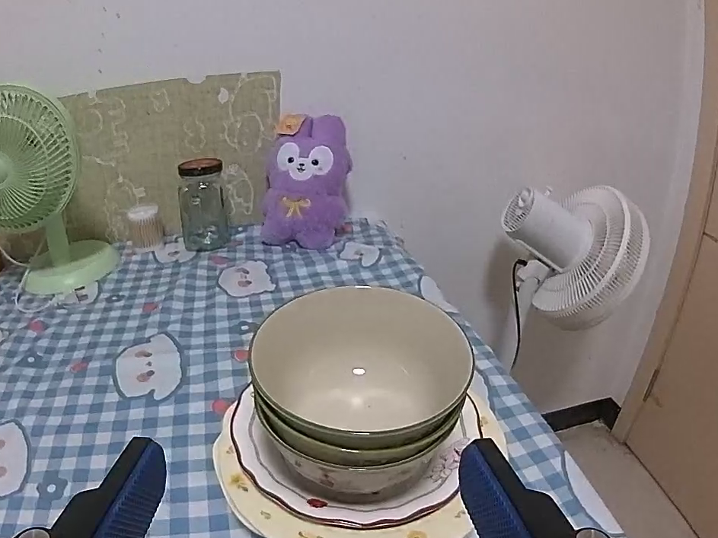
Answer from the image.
Between the white fan and the image centre, which has the smaller pixel x-coordinate, the object or the centre? Format: JSON
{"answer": "the centre"}
To centre the white fan in the photo, should the camera be panned left or right? Format: JSON
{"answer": "right"}
Suppose the image is a map with north at the top. Is the purple plush toy north of the white fan? Format: JSON
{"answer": "yes"}
If detections are sorted by top-left-origin y in descending order, which comes first, the purple plush toy or the white fan? Format: JSON
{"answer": "the white fan"}
